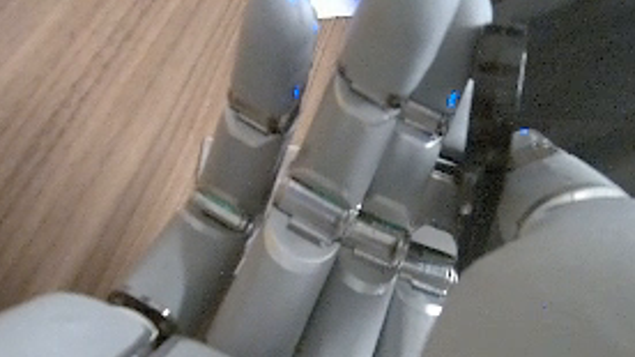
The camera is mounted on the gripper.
Guess how far the spot at pixel (63, 42) is from the lens. Tell me briefly. Answer: Looks like 16.3cm.
Would you say the spot at pixel (169, 104) or the spot at pixel (44, 254) is farther from the camera? Tell me briefly. Answer: The farther one is the spot at pixel (169, 104).
Q: distance between the spot at pixel (44, 254) and the spot at pixel (169, 104)? Tell me briefly. Answer: Around 7.4cm, point to point.
The spot at pixel (93, 245) — depth? Tell me briefly. Answer: It's roughly 17.6cm from the lens.
the depth at the spot at pixel (178, 178)? Tell me briefly. Answer: Close to 21.7cm.
